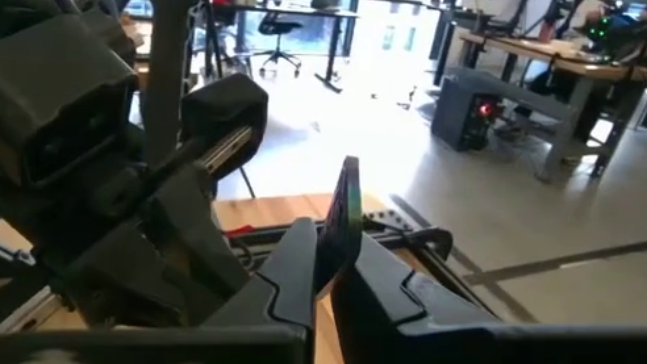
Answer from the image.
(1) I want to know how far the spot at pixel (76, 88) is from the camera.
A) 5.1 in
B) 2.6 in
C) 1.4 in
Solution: A
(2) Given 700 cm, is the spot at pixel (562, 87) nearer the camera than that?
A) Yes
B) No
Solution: A
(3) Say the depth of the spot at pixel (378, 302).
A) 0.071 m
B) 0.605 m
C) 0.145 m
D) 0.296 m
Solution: A
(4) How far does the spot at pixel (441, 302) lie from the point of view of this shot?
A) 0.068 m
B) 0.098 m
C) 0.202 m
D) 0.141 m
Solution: A
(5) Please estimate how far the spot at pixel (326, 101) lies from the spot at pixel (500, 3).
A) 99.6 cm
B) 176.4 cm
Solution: B
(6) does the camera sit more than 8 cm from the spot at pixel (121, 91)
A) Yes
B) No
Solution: A
